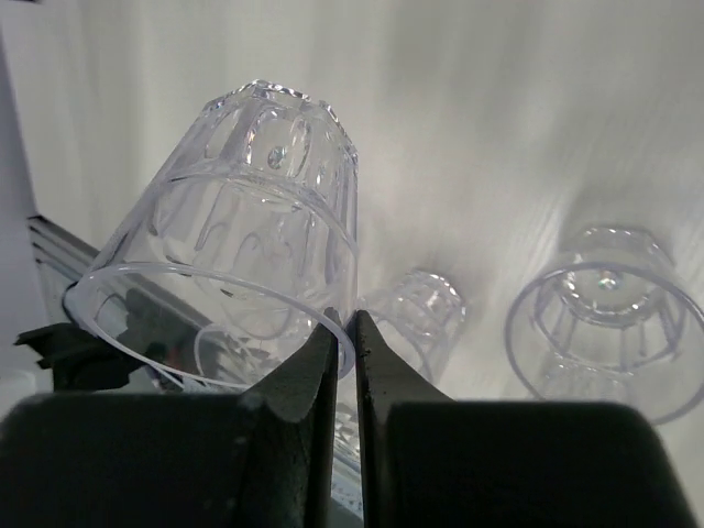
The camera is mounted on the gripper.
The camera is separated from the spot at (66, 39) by 460 mm.
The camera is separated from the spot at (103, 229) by 557 mm.
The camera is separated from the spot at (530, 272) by 285 mm.
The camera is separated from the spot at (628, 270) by 254 mm.
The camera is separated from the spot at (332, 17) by 296 mm.
